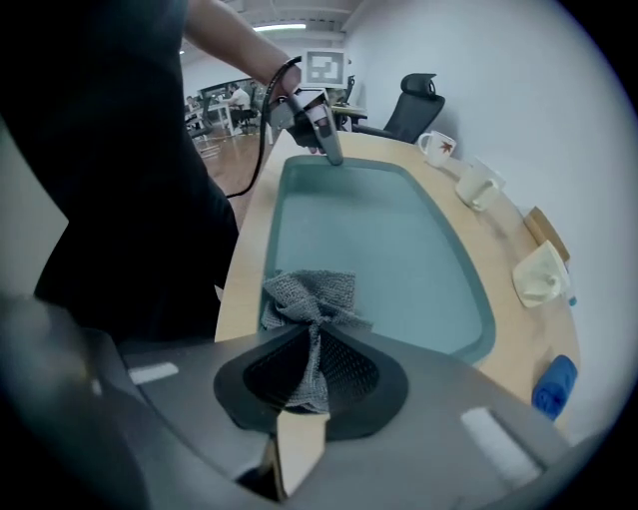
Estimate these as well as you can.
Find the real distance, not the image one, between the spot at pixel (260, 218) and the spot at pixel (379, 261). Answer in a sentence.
The spot at pixel (260, 218) and the spot at pixel (379, 261) sit about 0.148 m from each other.
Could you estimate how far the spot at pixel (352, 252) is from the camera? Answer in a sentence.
Judging by eye, the spot at pixel (352, 252) is 0.158 m from the camera.
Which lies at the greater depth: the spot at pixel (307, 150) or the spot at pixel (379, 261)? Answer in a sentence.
Comparing the spot at pixel (307, 150) with the spot at pixel (379, 261), the object at greater depth is the spot at pixel (307, 150).
